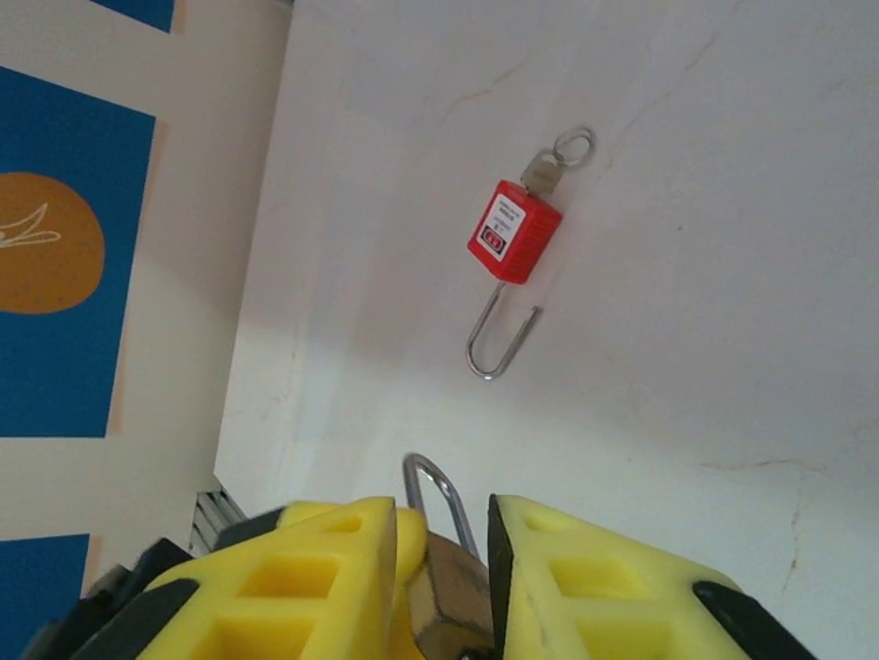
[request] In a NumPy image array indexed as img[row, col] with row 0 at the top, is the row index of the brass padlock at (462, 605) smaller than that of the red padlock at (517, 233)?
[reply] no
[request] If something moved straight from the lens to each object at the same pace, which trip, to the red padlock at (517, 233) or the brass padlock at (462, 605), would be quicker?
[reply] the brass padlock
